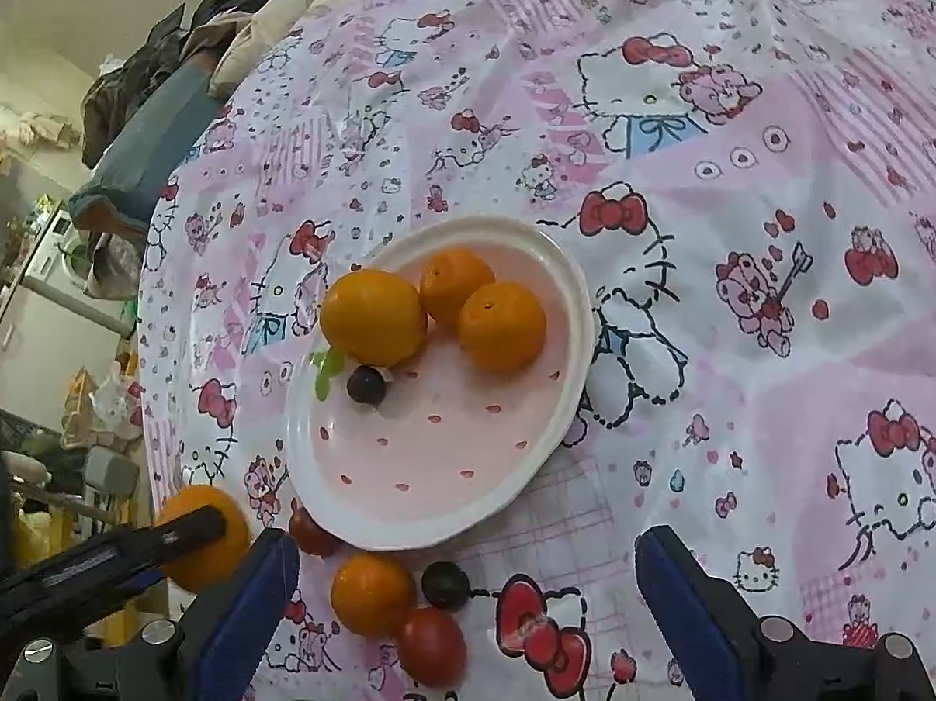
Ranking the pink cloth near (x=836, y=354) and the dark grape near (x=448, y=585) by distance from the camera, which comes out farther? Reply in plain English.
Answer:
Between the dark grape near (x=448, y=585) and the pink cloth near (x=836, y=354), the one that lies farther from the camera is the dark grape.
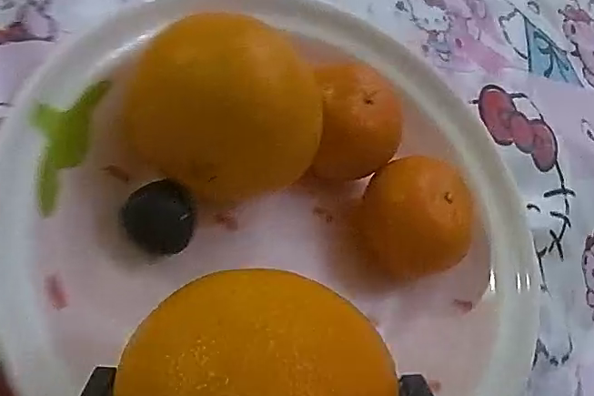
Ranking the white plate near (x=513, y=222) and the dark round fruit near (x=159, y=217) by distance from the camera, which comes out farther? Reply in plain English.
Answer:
Between the dark round fruit near (x=159, y=217) and the white plate near (x=513, y=222), the one that lies farther from the camera is the white plate.
